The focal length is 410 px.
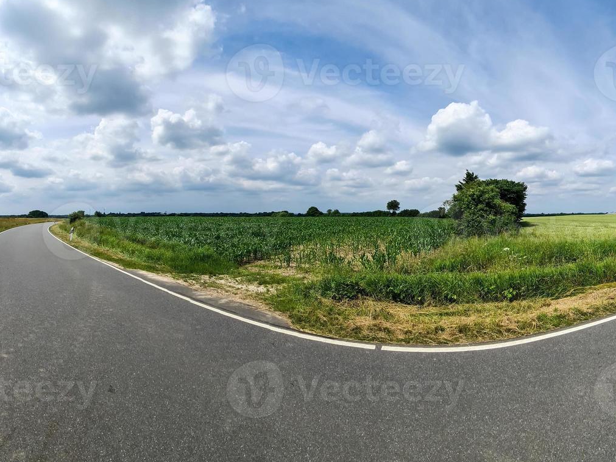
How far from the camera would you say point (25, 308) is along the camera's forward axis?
977 centimetres

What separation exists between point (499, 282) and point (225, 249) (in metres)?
12.6

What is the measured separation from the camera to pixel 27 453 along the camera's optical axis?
13.7 feet

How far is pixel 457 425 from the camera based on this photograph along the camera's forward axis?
11.3 ft

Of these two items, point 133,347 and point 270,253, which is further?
point 270,253

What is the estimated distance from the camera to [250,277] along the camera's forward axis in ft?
42.0

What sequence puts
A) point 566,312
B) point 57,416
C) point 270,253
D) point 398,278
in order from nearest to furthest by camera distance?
point 57,416 < point 566,312 < point 398,278 < point 270,253

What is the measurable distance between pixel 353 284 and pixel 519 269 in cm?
478

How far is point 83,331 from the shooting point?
777 cm

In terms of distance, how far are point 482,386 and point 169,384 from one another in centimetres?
339

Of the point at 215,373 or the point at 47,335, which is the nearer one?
the point at 215,373

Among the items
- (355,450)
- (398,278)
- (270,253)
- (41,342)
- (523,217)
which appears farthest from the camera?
(523,217)

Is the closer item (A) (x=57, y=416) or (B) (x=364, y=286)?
(A) (x=57, y=416)

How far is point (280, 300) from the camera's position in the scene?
9.18 metres

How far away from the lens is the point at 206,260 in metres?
16.1

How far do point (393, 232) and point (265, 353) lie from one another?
18.9 metres

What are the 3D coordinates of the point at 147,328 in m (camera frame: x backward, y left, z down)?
(-7.85, 2.28, 1.56)

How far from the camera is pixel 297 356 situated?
575 centimetres

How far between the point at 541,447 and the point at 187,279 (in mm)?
11478

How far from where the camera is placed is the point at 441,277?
8.87 m

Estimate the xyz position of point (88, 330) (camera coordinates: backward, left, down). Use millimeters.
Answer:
(-7823, 3031, 1521)

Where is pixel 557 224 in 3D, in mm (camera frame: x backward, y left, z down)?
(-36826, -25840, -403)

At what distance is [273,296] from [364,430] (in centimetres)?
623
